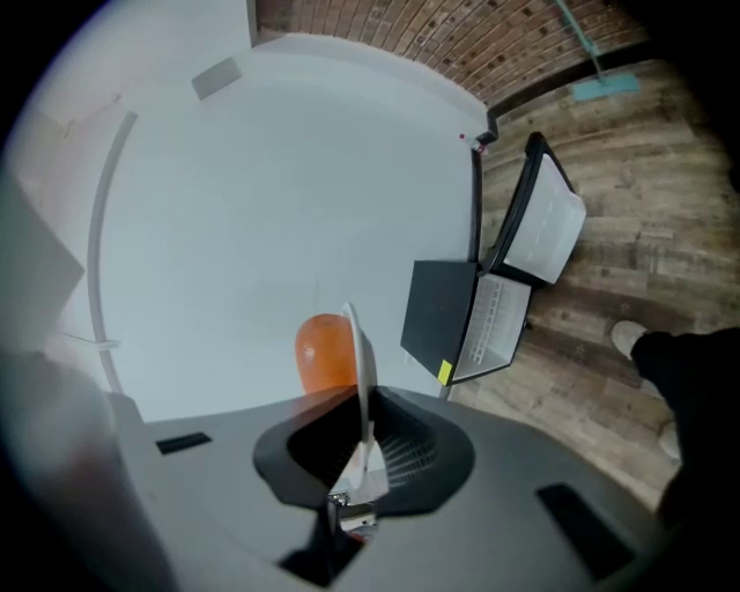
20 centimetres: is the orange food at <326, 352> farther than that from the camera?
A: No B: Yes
A
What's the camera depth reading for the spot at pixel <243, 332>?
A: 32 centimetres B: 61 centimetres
B
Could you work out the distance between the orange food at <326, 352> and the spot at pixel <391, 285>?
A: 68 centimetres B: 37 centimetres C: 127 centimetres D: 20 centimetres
A
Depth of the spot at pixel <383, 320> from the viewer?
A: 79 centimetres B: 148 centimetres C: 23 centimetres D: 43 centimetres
A
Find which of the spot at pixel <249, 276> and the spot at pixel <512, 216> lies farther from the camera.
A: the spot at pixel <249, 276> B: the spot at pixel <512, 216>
A
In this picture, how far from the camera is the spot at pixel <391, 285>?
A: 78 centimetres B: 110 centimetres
A
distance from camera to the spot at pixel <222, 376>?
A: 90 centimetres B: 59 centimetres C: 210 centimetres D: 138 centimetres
B
